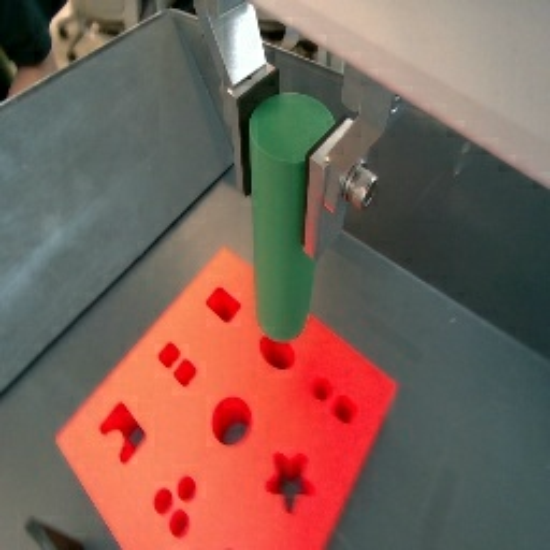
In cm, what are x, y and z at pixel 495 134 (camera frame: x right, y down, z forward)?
(4.3, -2.0, 6.3)

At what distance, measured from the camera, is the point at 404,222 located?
1.381 feet

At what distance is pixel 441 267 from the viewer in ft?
1.355

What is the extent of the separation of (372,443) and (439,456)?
2.56 inches

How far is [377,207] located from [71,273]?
0.398m

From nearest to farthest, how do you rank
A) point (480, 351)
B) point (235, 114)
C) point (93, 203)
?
point (235, 114) < point (480, 351) < point (93, 203)

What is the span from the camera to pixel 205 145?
21.28 inches

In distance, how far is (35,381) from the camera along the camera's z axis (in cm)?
38.8

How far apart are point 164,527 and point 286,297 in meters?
0.198

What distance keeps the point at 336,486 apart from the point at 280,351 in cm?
11.6

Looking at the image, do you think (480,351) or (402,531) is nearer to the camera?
(402,531)

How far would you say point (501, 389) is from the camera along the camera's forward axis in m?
0.361

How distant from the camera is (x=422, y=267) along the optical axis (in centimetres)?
42.9

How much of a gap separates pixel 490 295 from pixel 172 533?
0.382 m

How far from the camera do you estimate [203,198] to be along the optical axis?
0.527 meters

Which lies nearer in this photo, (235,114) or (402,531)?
(235,114)

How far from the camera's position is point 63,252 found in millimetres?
423

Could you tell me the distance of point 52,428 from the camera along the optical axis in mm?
360

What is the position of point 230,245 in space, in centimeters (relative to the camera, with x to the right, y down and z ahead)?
(-5.4, -3.1, 47.6)

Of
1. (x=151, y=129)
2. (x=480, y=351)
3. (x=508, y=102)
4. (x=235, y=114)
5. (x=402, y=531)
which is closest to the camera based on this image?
(x=508, y=102)

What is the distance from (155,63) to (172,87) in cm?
3.5

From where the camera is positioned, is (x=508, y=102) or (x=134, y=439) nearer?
(x=508, y=102)

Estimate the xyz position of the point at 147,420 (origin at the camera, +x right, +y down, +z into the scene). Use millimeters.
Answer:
(-113, 101, 310)
